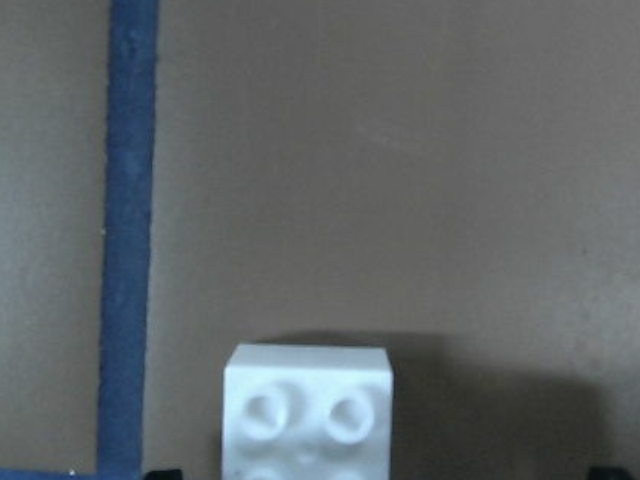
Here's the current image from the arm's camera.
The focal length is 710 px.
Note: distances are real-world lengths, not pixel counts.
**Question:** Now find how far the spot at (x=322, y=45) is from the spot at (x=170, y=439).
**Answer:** 9.5 centimetres

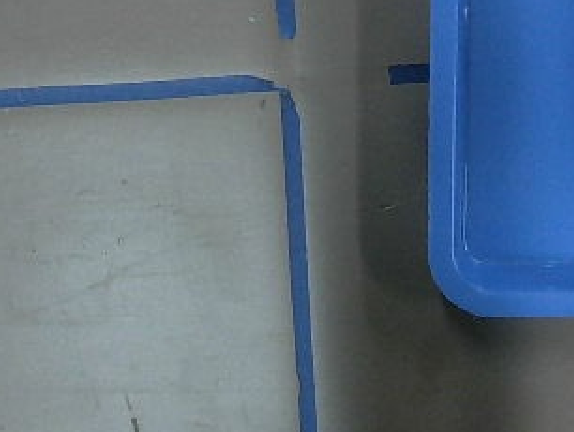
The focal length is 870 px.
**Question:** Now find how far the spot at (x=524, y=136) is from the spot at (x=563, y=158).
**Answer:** 2.6 centimetres

